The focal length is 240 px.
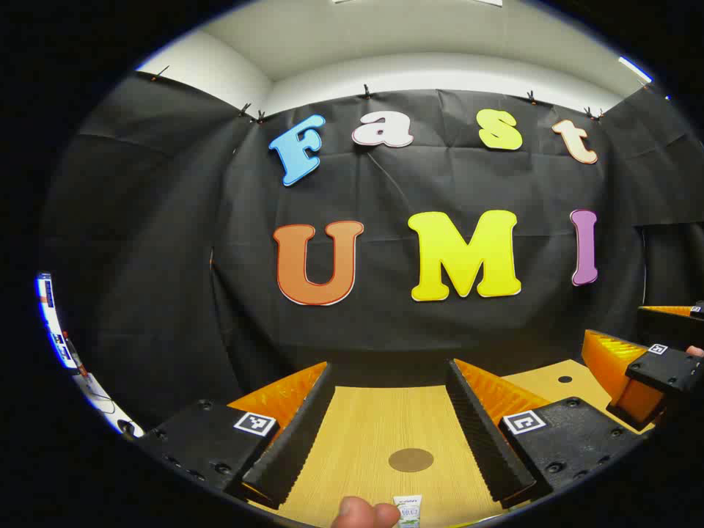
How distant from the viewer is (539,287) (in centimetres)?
57.8

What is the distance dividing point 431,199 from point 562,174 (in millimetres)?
571

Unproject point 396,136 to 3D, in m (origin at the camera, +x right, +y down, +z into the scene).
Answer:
(0.131, -0.502, 0.693)

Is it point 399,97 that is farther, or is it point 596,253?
point 399,97

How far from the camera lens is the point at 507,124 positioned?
2.050 ft

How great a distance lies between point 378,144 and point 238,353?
3.106 feet

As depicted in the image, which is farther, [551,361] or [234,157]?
[234,157]

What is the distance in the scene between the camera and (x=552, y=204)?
22.72 inches

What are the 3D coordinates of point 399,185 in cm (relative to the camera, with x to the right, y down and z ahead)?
(13.8, -27.6, 67.9)

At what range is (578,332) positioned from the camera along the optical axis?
499mm

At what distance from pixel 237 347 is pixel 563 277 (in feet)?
3.779

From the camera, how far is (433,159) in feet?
2.177

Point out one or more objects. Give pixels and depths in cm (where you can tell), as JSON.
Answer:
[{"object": "wooden desk", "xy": [367, 425], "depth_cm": 39.6}, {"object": "round brown coaster", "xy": [411, 460]}, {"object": "toothpaste tube", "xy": [410, 509]}]

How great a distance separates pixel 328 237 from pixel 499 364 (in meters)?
0.727

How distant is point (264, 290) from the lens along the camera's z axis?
0.723 metres

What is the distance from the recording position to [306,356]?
69.2 centimetres

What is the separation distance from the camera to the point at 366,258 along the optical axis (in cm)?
68.9
